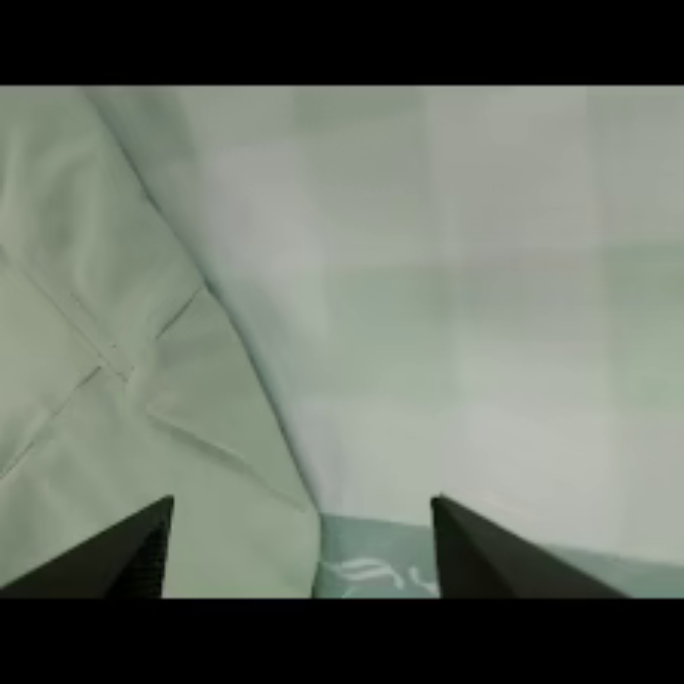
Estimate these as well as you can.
the point at [206, 138] camera depth:
22.0 centimeters
sensor-to-point at [154, 545] distance:
17.4 centimeters
the point at [477, 273] distance from lens:
18.8 centimeters
distance camera to the point at [422, 419]:
20.8 centimeters
distance from camera to the point at [141, 569]:
16.5 centimeters
